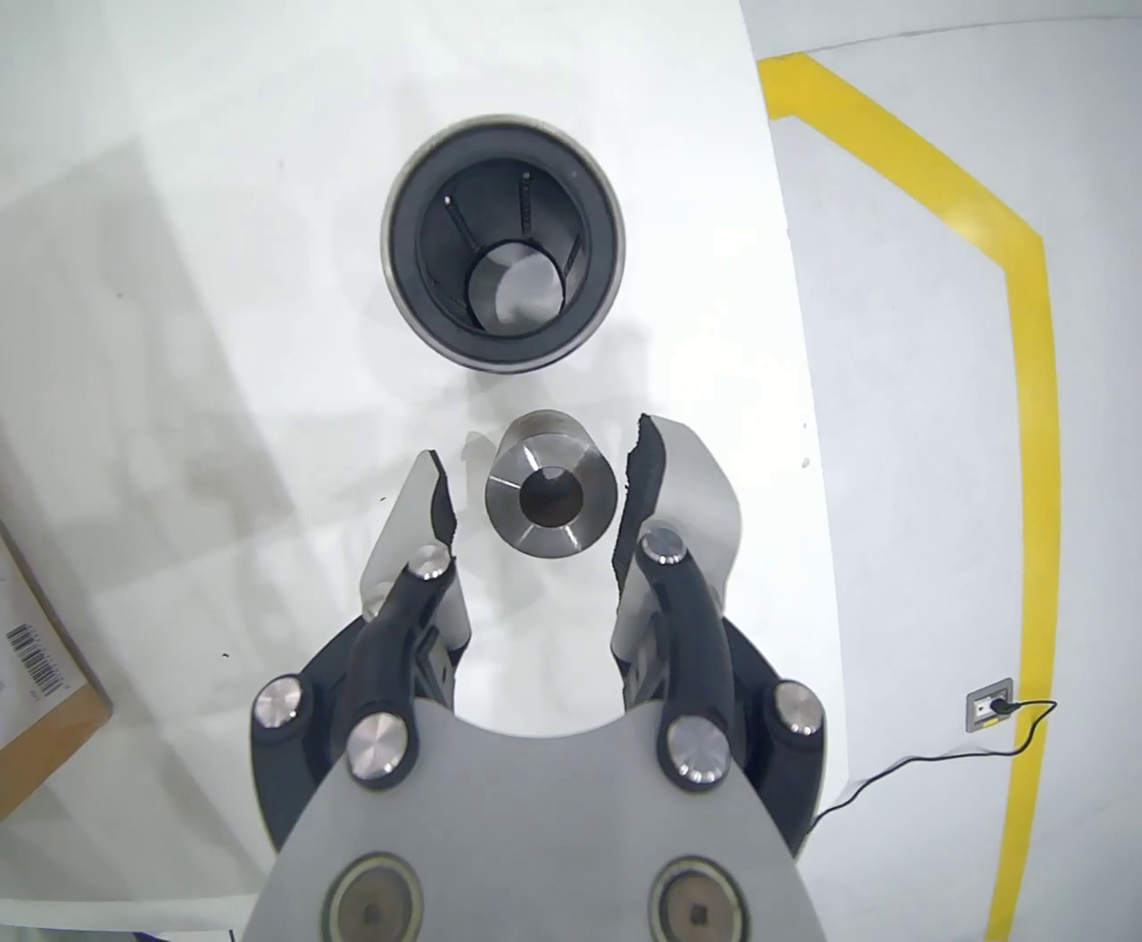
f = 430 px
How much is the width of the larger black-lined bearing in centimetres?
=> 5.0 centimetres.
